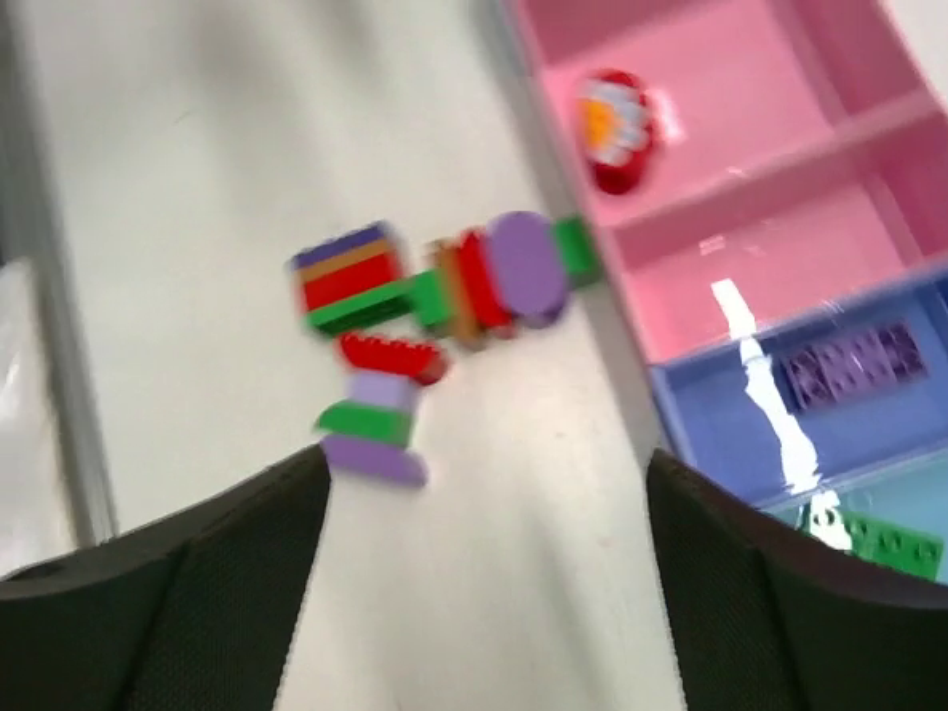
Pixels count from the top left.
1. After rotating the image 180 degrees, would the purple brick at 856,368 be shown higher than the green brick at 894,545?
No
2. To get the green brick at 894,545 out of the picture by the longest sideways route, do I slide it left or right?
Left
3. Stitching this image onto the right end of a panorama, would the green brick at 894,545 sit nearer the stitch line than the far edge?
No
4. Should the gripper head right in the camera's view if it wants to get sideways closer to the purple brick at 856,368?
Yes
